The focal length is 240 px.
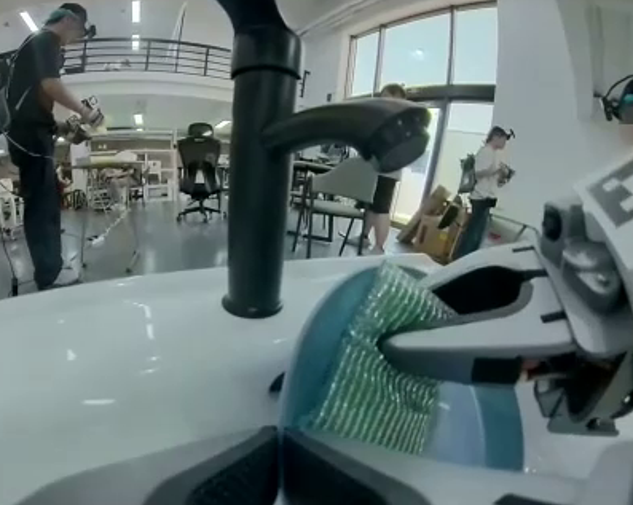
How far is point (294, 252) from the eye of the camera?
1992 millimetres

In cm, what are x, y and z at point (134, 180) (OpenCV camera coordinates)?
(-306.7, -142.0, 353.7)

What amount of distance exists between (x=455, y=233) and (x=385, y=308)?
10.343 ft

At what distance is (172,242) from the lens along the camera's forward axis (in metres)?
1.798

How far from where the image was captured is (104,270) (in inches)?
44.22

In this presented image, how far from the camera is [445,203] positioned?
3227 mm

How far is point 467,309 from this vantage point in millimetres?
149

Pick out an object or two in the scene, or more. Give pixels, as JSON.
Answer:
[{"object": "scrubber", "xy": [388, 367]}, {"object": "faucet spout", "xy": [364, 125]}]

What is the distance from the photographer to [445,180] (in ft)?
12.631

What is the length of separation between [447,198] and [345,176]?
7.528 feet

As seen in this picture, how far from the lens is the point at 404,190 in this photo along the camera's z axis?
445.2 centimetres

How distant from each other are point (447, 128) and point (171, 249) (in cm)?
436.4

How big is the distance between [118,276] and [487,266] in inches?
60.68

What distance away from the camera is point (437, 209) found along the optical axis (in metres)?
3.200

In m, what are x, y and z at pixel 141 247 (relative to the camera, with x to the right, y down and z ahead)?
(-1.335, -0.096, 1.582)
